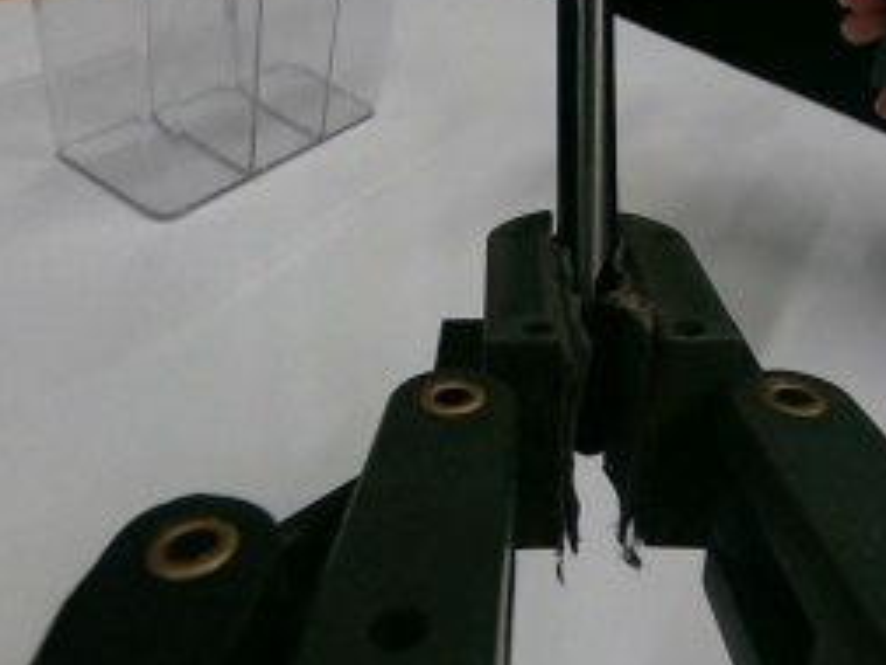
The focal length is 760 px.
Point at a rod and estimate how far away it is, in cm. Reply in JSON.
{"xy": [583, 43], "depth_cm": 10.1}
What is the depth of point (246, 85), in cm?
26.8
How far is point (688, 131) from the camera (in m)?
0.421
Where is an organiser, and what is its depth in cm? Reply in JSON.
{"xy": [204, 29], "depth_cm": 23.9}
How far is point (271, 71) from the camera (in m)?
0.277
